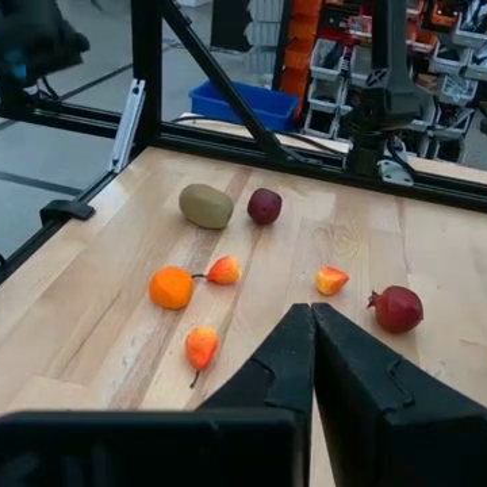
1. To get the red fruit near x=397, y=303 out of the picture by the shortest sideways route, do I slide it left or right?
right
2. Which way would you flick the red fruit near x=397, y=303, left or right from the camera's view, to widen its gap to the brown-green oval fruit near x=204, y=203?
right
